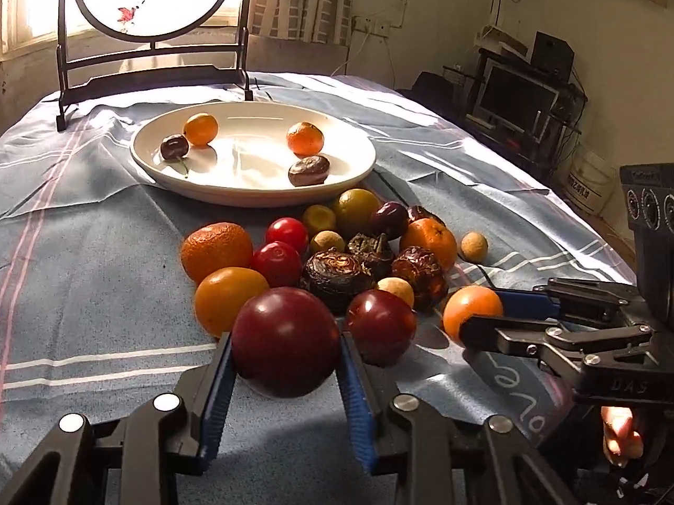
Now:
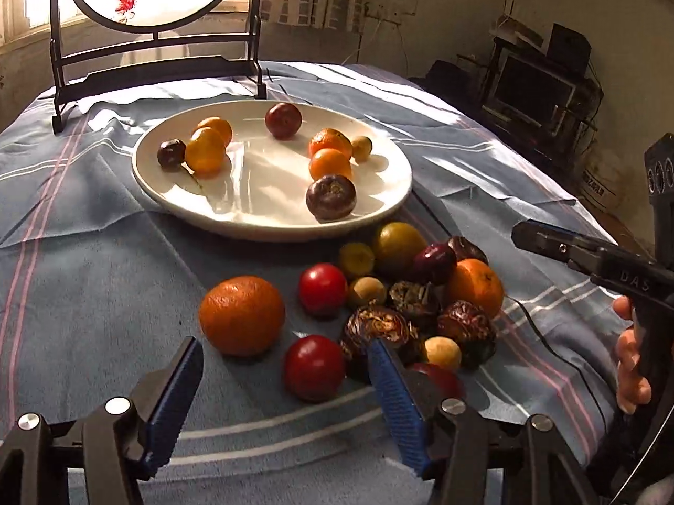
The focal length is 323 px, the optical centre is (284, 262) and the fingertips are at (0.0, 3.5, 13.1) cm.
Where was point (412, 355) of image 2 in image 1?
[364, 286]
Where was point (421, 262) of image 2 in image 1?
[376, 219]
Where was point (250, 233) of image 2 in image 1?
[229, 197]
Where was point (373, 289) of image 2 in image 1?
[331, 239]
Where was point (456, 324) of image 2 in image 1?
[406, 264]
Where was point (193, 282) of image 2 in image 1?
[177, 236]
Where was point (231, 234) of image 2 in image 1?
[213, 201]
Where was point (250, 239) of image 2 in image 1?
[229, 204]
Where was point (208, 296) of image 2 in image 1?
[188, 236]
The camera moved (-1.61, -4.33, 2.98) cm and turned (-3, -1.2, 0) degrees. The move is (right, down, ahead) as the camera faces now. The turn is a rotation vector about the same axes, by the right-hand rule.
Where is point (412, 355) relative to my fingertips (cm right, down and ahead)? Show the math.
Match in image 1: (364, 286)
Lens distortion: too large to triangulate
Estimated depth ≈ 15.2 cm
Right of the camera ≈ 6.6 cm
Down from the camera ≈ 4.8 cm
Offset = (right, down, depth) − fingertips = (6.6, 4.8, 15.2) − (0.0, 3.5, 13.1) = (6.6, 1.3, 2.1) cm
Would the fingertips close on that exact spot? no
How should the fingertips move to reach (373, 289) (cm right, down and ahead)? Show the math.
Match in image 1: (331, 239)
Lens distortion: small
Corrected for the turn = (331, 239) rotated by (3, 1.2, 0) degrees = (338, 222)
Shift in y = 222 − 289 = -67 px
Pixels from centre = 222 − 262 = -40 px
Depth = (focal length × move down − pixels from centre × move ahead) ÷ shift = (323 × (-4.33) − (-40) × 2.98) ÷ (-67) = (-1398.59 − (-119.2)) ÷ (-67) = -1279.39 ÷ (-67) = 19.1 cm
Right of the camera ≈ 5.4 cm
Down from the camera ≈ 1.7 cm
Offset = (right, down, depth) − fingertips = (5.4, 1.7, 19.1) − (0.0, 3.5, 13.1) = (5.4, -1.8, 6.0) cm
Would the fingertips close on that exact spot? no
